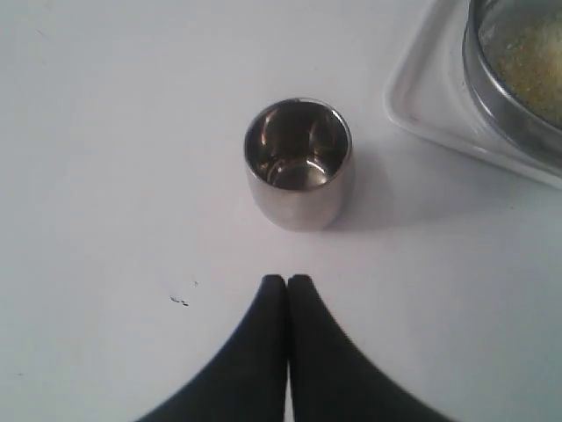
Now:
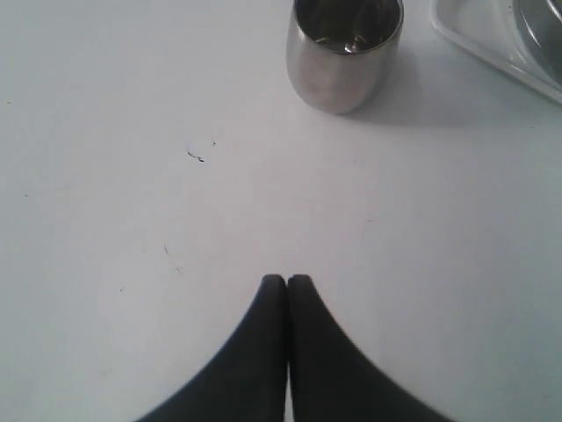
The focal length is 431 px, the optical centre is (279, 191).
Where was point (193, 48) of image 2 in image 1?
[164, 188]
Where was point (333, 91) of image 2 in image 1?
[301, 219]
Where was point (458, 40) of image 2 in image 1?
[418, 130]
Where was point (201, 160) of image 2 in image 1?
[185, 304]
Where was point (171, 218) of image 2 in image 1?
[163, 378]
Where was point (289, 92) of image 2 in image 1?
[263, 215]
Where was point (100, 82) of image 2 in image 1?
[77, 241]
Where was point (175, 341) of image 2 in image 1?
out of view
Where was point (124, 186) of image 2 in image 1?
[111, 351]
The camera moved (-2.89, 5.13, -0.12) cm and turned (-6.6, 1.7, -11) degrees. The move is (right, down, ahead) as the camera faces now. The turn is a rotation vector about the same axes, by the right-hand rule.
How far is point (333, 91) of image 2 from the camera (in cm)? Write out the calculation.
In image 1: (301, 219)
Lens distortion: small
Corrected for the turn = (301, 219) rotated by (6.6, -1.7, 11) degrees = (287, 172)
Disparity in y = 172 - 91 = 81 px
Pixels from centre = 172 - 191 = -19 px
Depth = (focal length × move down - pixels from centre × move ahead) / disparity = (431 × 5.13 - (-19) × (-0.12)) / 81 = (2211.03 - 2.28) / 81 = 2208.75 / 81 = 27.3 cm
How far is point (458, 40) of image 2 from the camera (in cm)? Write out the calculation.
In image 1: (418, 130)
Lens distortion: small
Corrected for the turn = (418, 130) rotated by (6.6, -1.7, 11) degrees = (421, 106)
Disparity in y = 106 - 40 = 66 px
Pixels from centre = 106 - 191 = -85 px
Depth = (focal length × move down - pixels from centre × move ahead) / disparity = (431 × 5.13 - (-85) × (-0.12)) / 66 = (2211.03 - 10.2) / 66 = 2200.83 / 66 = 33.3 cm
